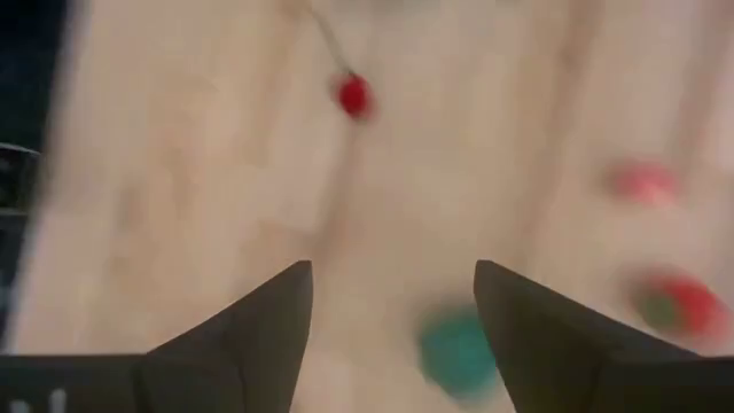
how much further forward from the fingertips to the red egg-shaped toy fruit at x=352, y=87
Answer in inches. About 6in.
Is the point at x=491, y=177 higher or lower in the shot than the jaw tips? Higher.
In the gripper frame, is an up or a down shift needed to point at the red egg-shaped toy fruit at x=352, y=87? Up.
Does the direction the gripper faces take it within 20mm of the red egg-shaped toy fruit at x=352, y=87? No.
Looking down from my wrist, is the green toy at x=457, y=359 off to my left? No.
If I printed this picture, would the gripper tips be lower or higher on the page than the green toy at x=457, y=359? Higher.
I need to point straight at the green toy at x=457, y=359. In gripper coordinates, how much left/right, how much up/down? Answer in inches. 2in right; 4in down.
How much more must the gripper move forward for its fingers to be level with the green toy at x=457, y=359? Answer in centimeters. About 7cm.
